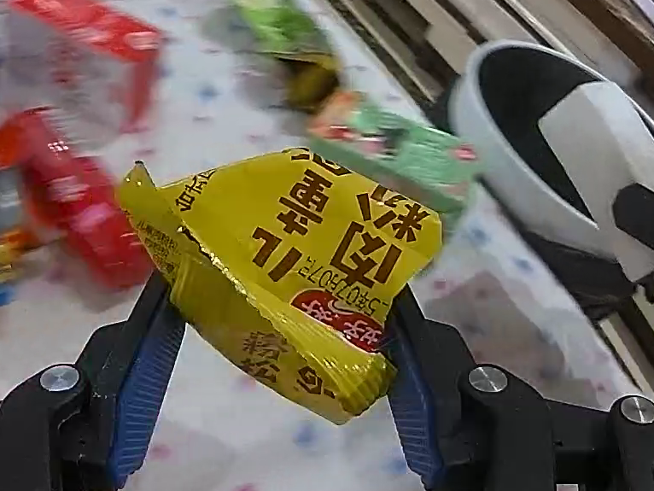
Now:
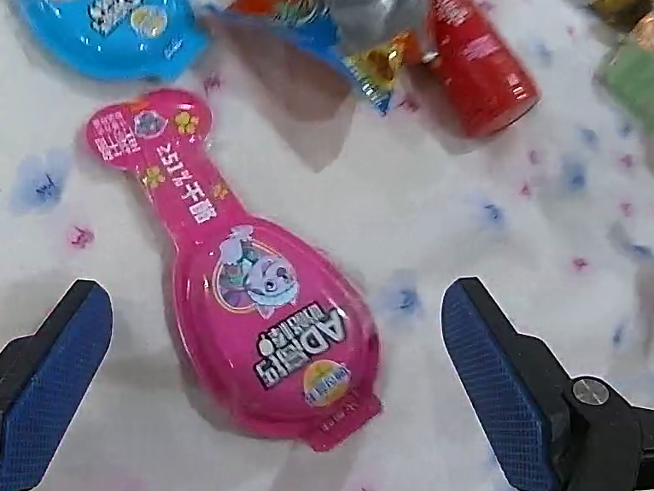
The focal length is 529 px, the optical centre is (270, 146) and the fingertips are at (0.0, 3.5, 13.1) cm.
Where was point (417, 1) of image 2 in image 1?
[16, 199]
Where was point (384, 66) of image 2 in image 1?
out of view
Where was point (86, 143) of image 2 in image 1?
out of view
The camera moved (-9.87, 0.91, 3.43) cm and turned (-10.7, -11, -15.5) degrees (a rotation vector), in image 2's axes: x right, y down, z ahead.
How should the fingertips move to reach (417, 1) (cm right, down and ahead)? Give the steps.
Match in image 1: (16, 199)
Lens distortion: too large to triangulate
Depth: about 14.8 cm
Right of the camera: about 4.4 cm
Down from the camera: about -4.3 cm
Offset = (right, down, depth) - fingertips = (4.4, -4.3, 14.8) - (0.0, 3.5, 13.1) = (4.4, -7.8, 1.7) cm
Is that point where the fingertips would close? no
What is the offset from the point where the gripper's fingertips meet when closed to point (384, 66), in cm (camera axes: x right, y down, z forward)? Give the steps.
Match in image 1: out of view, so can't triangulate
Depth: about 15.1 cm
Right of the camera = (x - centre x) * depth / focal length = (384 - 270) * 15.1 / 529 = 3.3 cm
Down from the camera = (y - centre y) * depth / focal length = (66 - 146) * 15.1 / 529 = -2.3 cm
Offset = (right, down, depth) - fingertips = (3.3, -2.3, 15.1) - (0.0, 3.5, 13.1) = (3.3, -5.8, 2.0) cm
Is that point where the fingertips would close? no
